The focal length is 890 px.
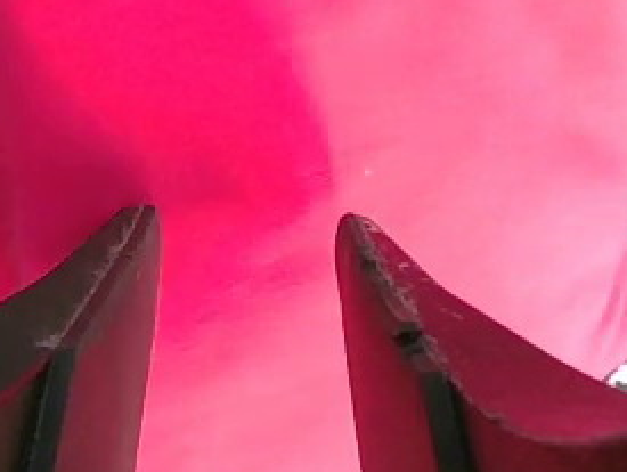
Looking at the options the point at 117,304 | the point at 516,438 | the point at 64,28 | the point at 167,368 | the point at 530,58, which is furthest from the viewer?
the point at 530,58

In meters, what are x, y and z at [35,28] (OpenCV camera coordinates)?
(-0.043, -0.032, 0.131)

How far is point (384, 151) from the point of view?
0.18 metres

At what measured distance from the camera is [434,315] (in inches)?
4.01

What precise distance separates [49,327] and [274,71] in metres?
0.07

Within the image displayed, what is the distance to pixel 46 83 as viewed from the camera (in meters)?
0.14

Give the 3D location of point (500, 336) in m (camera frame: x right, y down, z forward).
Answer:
(0.020, 0.010, 0.097)

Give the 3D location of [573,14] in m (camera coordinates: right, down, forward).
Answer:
(0.057, -0.049, 0.195)

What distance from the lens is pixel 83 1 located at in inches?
5.23

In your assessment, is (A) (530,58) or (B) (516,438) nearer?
(B) (516,438)

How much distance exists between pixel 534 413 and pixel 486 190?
0.427 feet

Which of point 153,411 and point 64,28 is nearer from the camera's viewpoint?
point 64,28

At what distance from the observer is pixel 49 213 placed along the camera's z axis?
147 mm

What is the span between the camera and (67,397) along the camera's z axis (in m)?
0.08

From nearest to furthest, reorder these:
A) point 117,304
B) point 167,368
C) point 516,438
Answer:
point 516,438 < point 117,304 < point 167,368

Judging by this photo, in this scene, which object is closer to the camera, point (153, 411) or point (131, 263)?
point (131, 263)

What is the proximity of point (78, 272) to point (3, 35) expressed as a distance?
4.3 cm

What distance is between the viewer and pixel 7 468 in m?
0.07

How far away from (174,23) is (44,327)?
0.07 m

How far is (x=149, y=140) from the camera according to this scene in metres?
0.15

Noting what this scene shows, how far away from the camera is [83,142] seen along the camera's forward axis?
14.3cm

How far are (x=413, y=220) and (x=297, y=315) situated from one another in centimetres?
3.2

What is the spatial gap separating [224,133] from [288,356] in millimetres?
52
